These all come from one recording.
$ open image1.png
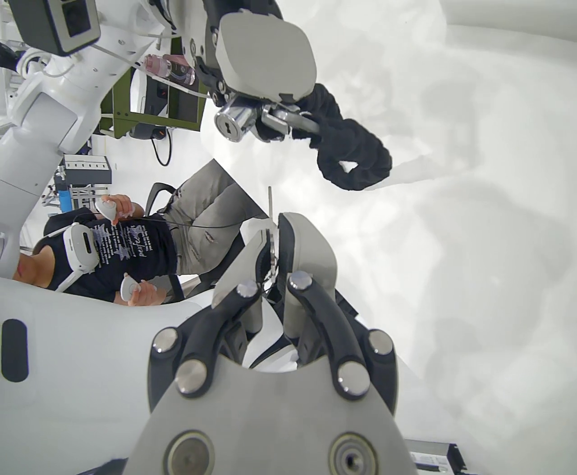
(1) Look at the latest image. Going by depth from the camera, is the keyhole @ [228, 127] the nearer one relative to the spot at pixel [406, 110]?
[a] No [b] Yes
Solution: b
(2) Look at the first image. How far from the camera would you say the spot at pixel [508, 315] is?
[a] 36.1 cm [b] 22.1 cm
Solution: b
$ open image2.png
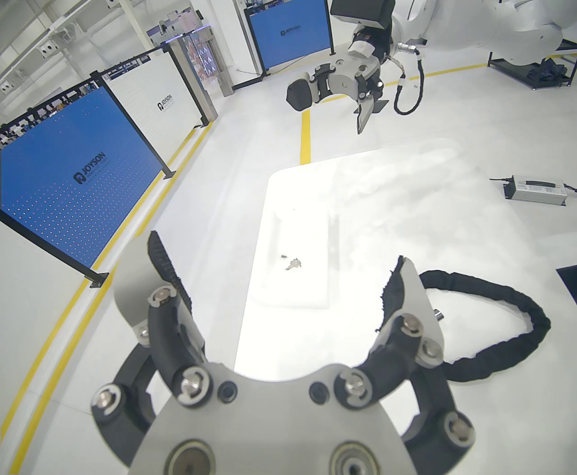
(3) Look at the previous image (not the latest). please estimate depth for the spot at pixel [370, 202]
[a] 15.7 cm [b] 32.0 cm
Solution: b
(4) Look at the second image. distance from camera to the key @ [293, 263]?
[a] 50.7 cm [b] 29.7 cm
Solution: a
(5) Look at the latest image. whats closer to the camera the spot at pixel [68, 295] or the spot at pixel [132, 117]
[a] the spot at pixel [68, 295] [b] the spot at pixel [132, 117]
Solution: a
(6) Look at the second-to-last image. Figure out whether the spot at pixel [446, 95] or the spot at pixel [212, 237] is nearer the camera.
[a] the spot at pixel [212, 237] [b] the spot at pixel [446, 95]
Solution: b
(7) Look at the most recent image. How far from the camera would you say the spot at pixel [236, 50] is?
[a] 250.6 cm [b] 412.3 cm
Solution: b
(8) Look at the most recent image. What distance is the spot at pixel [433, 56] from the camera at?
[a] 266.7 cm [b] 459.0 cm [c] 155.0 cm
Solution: a
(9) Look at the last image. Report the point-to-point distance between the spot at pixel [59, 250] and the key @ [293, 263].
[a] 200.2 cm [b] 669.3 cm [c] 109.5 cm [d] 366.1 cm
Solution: a
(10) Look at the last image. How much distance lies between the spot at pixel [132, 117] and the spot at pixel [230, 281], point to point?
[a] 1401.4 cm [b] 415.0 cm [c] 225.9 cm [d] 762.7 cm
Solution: c
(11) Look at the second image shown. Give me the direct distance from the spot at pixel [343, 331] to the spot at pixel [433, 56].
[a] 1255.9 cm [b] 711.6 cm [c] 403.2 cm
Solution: c
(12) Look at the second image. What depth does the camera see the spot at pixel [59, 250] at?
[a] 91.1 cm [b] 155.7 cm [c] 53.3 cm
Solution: b
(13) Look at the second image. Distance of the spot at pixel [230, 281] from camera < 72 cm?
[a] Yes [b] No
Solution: b
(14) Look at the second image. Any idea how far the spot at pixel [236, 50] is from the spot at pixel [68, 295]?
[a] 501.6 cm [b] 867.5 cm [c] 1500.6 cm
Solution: a
